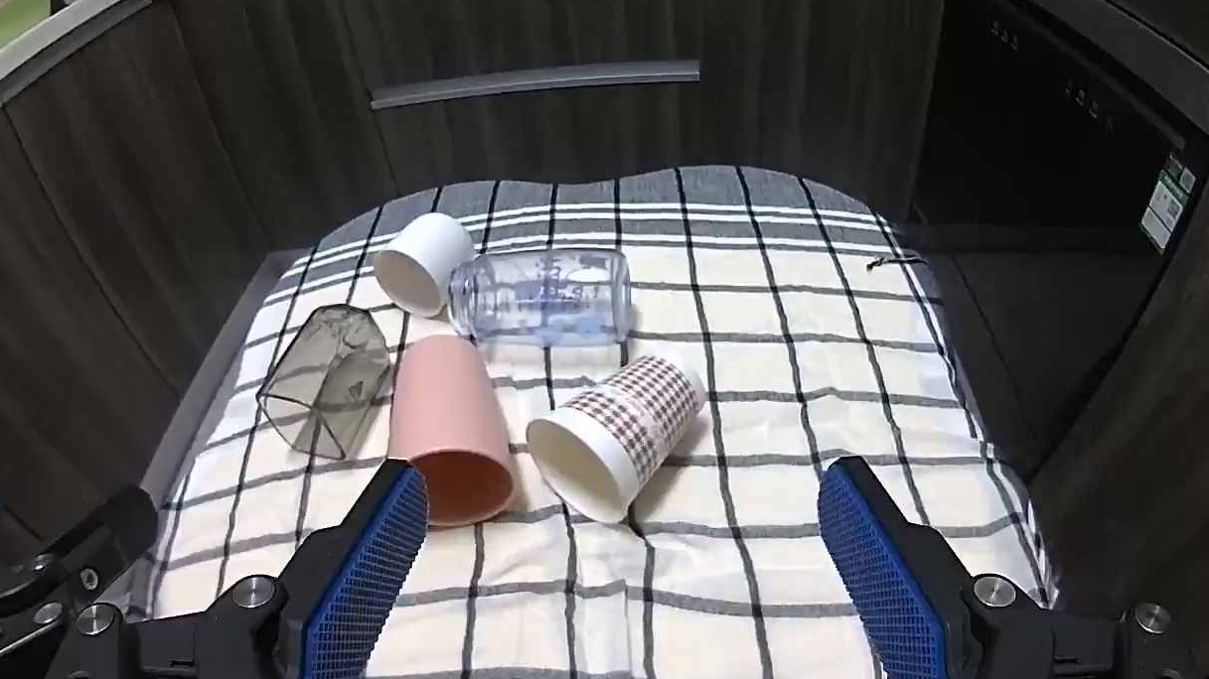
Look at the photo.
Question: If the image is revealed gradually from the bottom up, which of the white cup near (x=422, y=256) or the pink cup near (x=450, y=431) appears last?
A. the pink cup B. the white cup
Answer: B

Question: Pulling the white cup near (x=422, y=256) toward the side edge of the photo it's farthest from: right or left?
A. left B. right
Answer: B

